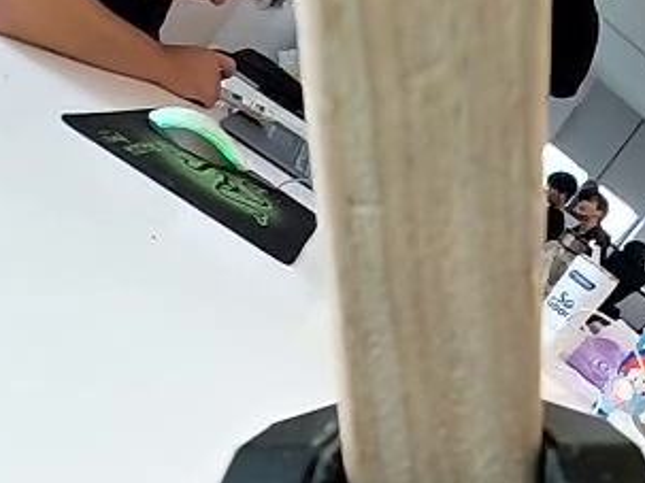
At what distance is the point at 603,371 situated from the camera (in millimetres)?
1039

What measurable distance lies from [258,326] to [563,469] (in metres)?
0.447

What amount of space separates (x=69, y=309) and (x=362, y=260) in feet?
1.137

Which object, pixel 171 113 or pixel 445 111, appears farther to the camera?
pixel 171 113

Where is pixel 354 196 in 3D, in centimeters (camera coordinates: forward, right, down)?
(6.8, 0.3, -0.4)

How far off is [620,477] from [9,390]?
0.964 ft

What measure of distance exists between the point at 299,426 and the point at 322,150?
0.110 feet

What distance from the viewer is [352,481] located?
0.071 m

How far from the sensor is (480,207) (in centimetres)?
6.6

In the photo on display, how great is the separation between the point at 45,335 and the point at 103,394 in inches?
1.81

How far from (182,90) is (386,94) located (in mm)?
1024

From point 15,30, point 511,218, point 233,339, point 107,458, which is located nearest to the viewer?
point 511,218

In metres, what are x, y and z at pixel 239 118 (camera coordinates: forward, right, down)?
(1.185, -0.131, -0.198)

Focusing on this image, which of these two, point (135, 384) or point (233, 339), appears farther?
point (233, 339)

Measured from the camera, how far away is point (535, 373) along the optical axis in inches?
2.62

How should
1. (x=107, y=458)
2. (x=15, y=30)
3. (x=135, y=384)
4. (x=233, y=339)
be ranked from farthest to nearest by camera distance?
(x=15, y=30) → (x=233, y=339) → (x=135, y=384) → (x=107, y=458)

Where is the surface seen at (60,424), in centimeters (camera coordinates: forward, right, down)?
(29.5, -11.4, 8.1)

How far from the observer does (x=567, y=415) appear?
77 millimetres

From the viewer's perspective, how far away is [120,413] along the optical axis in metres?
0.323

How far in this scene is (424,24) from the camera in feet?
0.217

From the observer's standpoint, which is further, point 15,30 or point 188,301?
point 15,30

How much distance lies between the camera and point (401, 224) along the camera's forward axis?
0.221 feet

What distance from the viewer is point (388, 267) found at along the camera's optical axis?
0.068 meters
